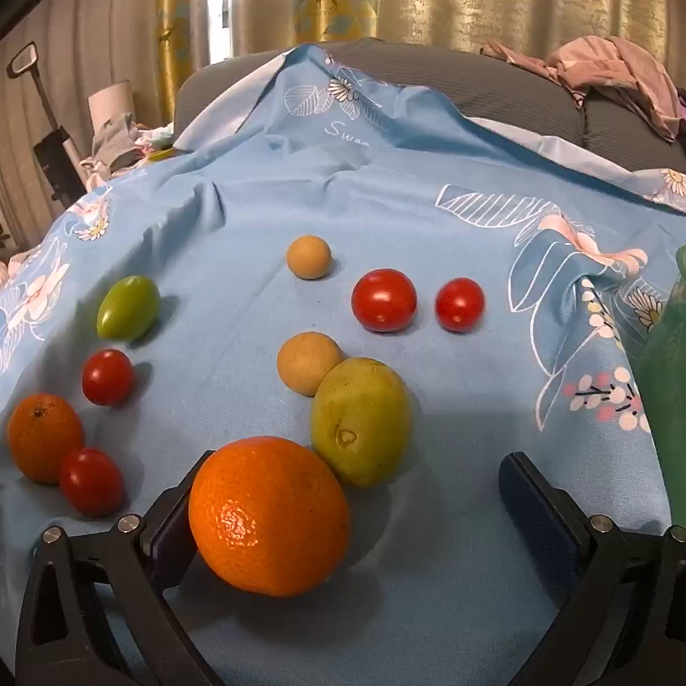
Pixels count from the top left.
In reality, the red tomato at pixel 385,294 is 3 cm wide.
